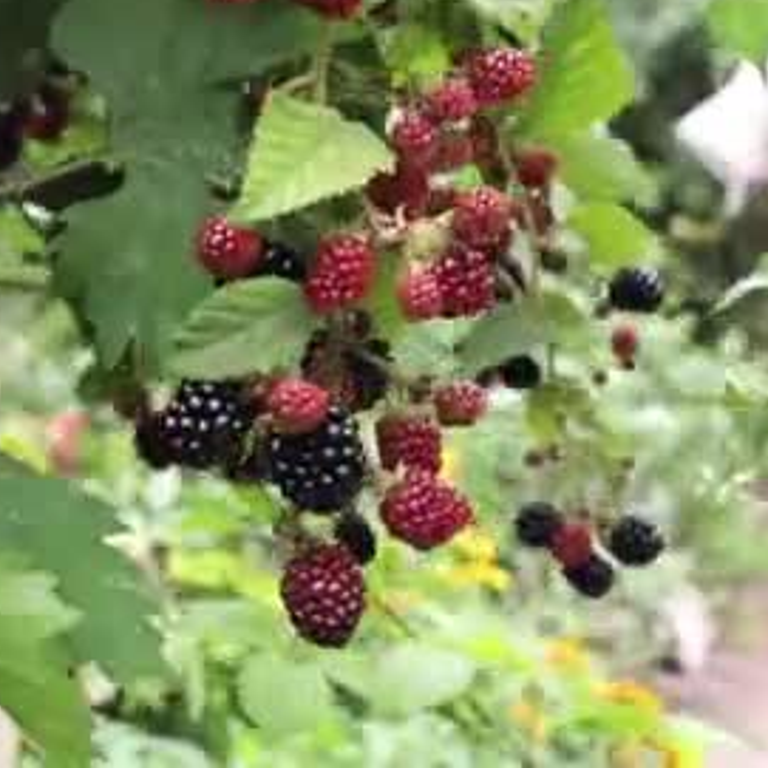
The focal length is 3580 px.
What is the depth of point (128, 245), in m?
0.799
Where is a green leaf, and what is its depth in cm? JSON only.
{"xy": [154, 134], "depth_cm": 80.4}
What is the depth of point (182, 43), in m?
0.795
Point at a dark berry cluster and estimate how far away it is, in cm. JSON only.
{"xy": [585, 545], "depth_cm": 93.3}
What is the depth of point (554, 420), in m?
0.927
